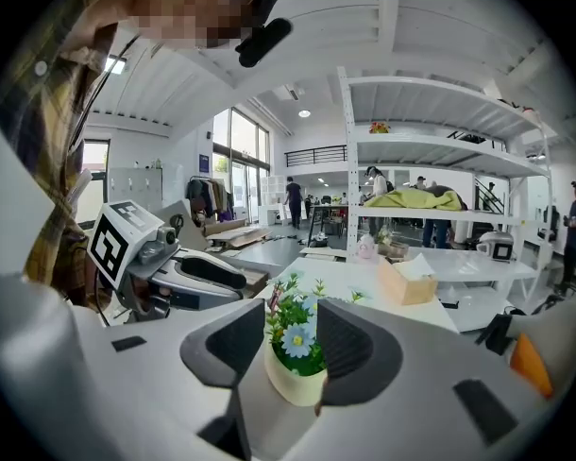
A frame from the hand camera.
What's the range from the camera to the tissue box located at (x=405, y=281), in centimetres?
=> ~33.9 cm
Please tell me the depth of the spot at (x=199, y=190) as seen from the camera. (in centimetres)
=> ~283.9 cm
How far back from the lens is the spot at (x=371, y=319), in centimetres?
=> ~6.3 cm
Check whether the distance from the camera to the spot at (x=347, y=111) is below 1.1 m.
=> yes
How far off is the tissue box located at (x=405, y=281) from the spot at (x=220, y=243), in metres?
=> ~2.632 m
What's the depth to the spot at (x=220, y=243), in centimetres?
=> ~244.3 cm
